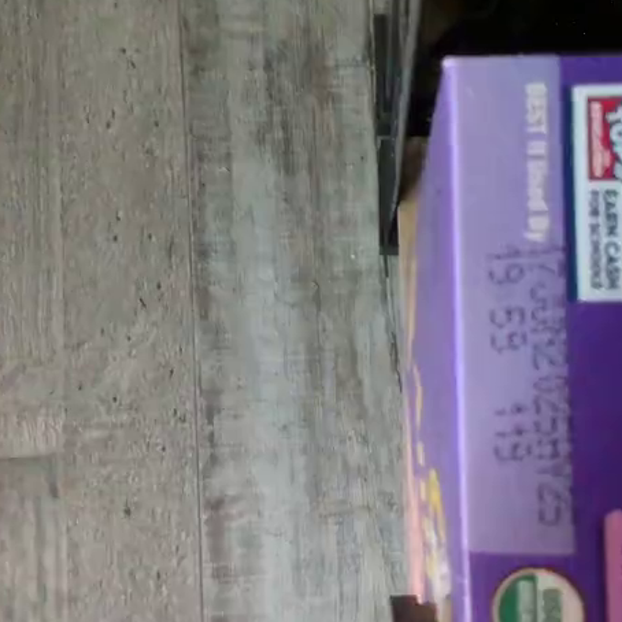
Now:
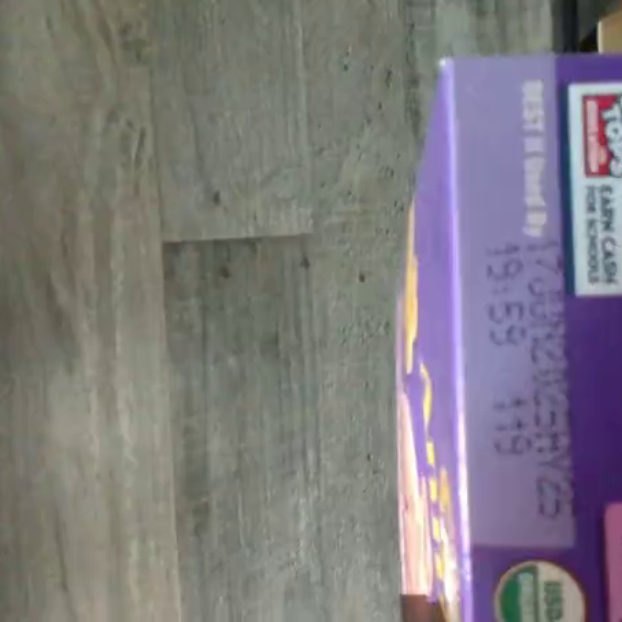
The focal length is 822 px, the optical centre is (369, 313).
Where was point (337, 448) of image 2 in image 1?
out of view
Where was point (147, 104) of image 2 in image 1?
out of view
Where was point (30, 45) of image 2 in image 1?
out of view
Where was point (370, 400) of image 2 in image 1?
out of view
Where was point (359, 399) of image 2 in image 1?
out of view
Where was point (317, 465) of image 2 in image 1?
out of view
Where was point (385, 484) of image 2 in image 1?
out of view
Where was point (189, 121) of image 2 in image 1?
out of view
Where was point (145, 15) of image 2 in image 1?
out of view
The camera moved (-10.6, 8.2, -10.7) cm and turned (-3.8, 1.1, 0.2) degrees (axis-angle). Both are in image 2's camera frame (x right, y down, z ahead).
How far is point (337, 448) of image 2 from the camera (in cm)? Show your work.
Match in image 1: out of view, so can't triangulate
Estimated depth ≈ 46.3 cm
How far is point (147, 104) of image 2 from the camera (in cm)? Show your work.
Match in image 1: out of view, so can't triangulate
Estimated depth ≈ 46.6 cm
